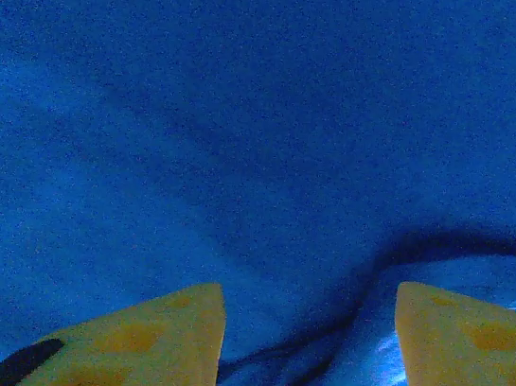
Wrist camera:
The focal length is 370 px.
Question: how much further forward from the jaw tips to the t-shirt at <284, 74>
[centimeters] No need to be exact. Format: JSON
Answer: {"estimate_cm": 4}

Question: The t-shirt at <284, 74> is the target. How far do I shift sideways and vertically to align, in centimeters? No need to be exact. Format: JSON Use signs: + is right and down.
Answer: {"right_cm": -1, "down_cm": -5}

